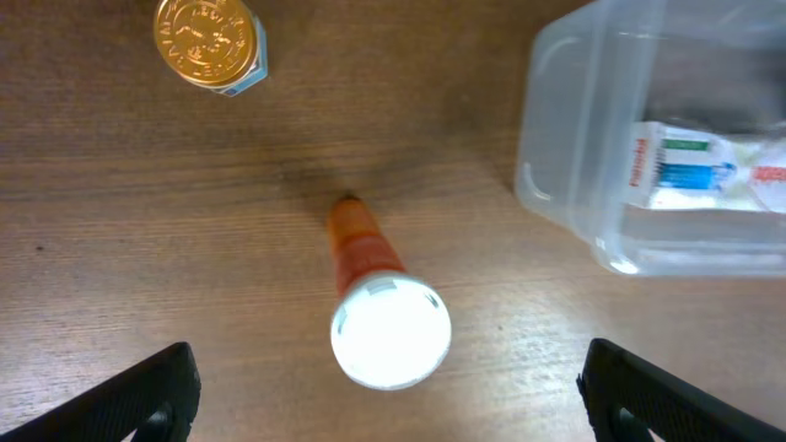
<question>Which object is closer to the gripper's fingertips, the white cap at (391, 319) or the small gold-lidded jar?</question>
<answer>the white cap</answer>
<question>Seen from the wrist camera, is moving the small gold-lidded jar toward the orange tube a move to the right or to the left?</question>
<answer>right</answer>
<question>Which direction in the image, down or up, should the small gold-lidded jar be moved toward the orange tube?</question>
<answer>down</answer>
